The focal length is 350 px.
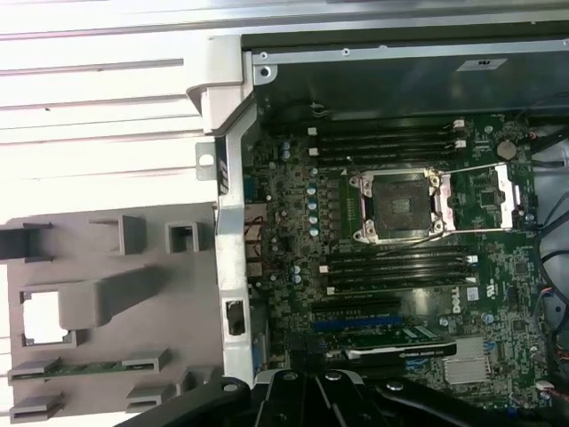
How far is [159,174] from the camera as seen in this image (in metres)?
0.375

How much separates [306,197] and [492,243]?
0.199m

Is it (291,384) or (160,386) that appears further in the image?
(160,386)

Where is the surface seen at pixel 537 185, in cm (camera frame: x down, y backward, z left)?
(-3.5, -38.0, -27.6)

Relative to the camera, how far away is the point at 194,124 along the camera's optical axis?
378 millimetres

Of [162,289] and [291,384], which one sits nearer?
[291,384]

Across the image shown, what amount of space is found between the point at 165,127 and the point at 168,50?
86mm

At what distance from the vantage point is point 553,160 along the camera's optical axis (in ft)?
1.260

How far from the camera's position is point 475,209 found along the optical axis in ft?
1.191

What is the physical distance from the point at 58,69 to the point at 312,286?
0.358 meters

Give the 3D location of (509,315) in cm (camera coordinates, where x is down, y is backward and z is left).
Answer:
(10.1, -36.0, -23.3)

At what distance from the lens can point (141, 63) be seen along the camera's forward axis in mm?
379

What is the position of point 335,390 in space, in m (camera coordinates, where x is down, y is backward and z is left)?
(0.052, -0.105, -0.015)

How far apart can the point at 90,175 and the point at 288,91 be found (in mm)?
242

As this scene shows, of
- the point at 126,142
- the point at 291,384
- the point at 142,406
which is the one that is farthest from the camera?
the point at 126,142

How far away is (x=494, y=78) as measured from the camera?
28.1cm

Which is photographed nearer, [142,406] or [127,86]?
[142,406]

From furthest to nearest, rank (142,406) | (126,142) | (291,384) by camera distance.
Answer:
1. (126,142)
2. (142,406)
3. (291,384)

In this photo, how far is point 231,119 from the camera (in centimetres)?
21.7

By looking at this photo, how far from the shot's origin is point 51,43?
0.378 meters

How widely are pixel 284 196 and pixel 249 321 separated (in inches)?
6.93

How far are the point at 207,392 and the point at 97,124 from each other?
36.1cm

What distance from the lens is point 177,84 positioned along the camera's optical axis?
0.379 m
